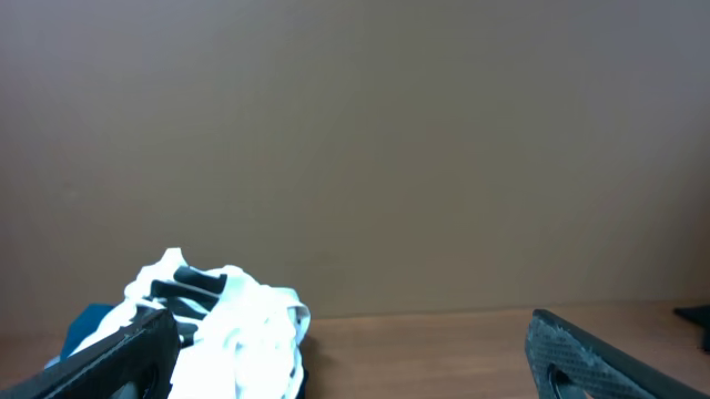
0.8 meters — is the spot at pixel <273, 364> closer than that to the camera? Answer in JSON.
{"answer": true}
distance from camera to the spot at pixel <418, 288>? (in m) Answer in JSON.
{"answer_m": 0.673}
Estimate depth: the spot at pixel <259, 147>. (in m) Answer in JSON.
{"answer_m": 0.586}
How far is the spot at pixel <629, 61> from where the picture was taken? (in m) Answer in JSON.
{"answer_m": 0.617}
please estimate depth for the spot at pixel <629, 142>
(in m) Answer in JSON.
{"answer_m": 0.657}
